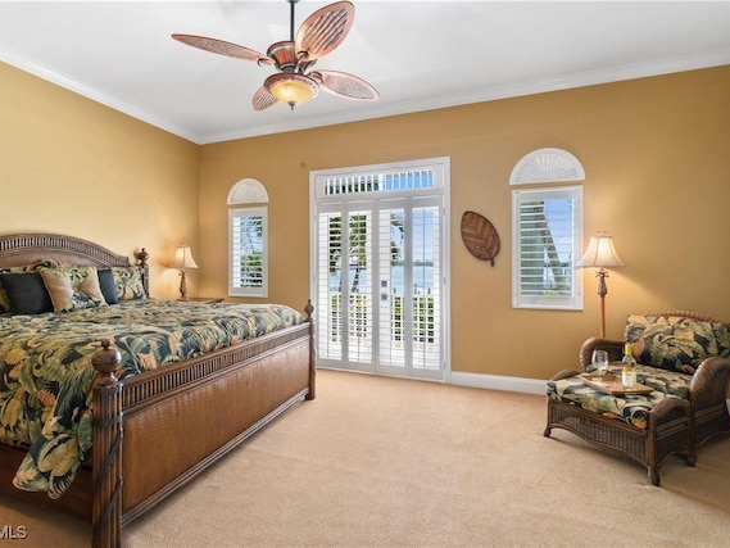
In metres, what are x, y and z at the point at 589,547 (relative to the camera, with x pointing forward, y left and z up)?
(1.86, -1.02, -1.25)

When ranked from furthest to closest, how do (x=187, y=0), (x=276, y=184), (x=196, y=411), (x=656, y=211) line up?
(x=276, y=184)
(x=656, y=211)
(x=187, y=0)
(x=196, y=411)

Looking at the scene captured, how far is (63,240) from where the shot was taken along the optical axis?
373cm

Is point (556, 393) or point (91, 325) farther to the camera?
point (556, 393)

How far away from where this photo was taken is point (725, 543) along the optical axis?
6.29 ft

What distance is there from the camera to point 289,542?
1.84 m

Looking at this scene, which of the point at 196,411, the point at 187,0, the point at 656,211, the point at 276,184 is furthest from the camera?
the point at 276,184

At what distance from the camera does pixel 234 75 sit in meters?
3.72

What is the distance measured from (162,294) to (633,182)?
5257mm

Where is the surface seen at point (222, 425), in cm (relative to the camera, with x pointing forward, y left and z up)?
(248, 91, -96)

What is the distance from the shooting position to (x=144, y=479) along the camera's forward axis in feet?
6.21

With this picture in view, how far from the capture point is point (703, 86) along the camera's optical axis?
139 inches

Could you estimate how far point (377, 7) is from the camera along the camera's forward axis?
2.77 meters

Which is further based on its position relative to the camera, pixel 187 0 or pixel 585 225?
pixel 585 225

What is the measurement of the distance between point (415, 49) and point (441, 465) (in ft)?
10.5

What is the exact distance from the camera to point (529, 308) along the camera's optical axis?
13.2ft

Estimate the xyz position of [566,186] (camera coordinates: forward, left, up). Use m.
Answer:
(3.89, -1.93, 0.84)

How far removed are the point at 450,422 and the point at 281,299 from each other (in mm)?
2662

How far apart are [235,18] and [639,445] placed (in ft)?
12.8

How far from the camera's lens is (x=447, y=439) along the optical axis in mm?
2957

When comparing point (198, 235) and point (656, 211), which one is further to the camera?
point (198, 235)

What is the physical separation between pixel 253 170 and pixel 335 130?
1.24 m

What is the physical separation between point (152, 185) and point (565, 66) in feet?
15.1
